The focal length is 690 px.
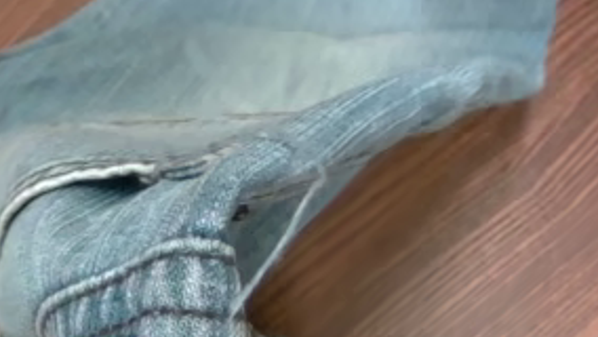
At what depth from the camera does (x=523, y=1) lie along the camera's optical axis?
1.444ft

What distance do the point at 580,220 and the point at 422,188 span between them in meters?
0.08

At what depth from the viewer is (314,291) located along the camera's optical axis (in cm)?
41.1

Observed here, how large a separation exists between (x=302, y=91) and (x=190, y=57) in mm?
75

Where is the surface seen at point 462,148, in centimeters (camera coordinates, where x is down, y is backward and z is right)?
(-1.0, -42.6, 9.1)

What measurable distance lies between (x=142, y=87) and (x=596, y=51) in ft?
0.87

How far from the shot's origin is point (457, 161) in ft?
1.39

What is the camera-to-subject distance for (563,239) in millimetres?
410

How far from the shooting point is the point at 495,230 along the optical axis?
41.3cm

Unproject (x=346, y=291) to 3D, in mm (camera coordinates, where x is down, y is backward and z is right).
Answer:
(72, -410, 27)

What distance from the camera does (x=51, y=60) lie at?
0.45 meters

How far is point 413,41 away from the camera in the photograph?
438 millimetres

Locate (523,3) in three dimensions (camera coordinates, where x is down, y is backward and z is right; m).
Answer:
(-0.093, -0.440, 0.125)

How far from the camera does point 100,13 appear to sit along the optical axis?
1.507 feet

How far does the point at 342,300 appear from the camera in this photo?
16.10 inches

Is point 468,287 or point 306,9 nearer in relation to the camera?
point 468,287

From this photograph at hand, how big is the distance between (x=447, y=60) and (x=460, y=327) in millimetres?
153

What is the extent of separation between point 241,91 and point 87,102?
0.10 metres

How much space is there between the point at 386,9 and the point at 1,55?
25.7 cm
